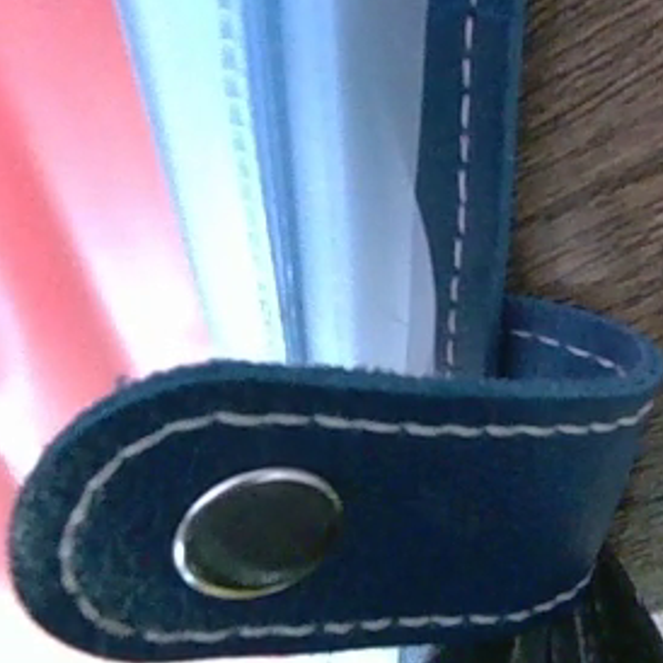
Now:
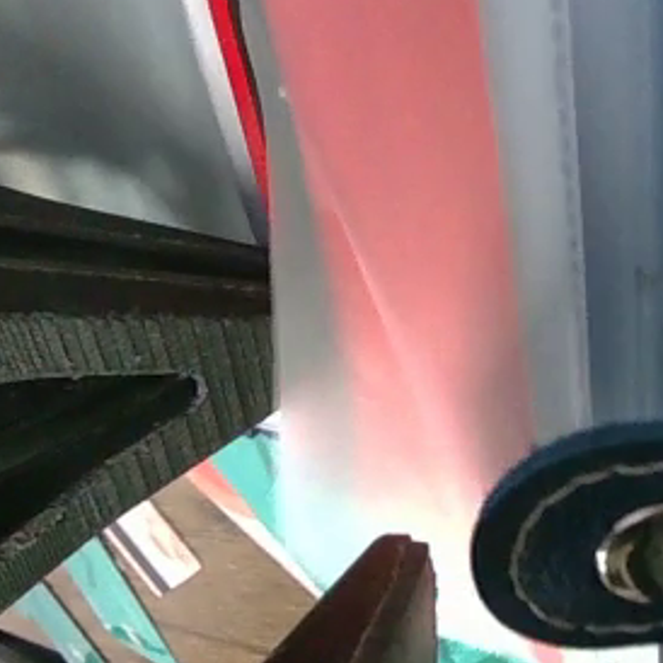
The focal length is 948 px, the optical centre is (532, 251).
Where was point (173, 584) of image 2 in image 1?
out of view
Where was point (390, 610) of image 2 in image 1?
on the gripper
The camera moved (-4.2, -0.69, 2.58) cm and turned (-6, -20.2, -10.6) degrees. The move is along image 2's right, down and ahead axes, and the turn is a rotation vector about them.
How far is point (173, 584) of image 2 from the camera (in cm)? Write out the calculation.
In image 1: out of view, so can't triangulate
Estimated depth ≈ 26.8 cm
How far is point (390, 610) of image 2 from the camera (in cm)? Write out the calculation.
In image 1: it moves with the camera, so can't triangulate
Estimated depth ≈ 7.7 cm
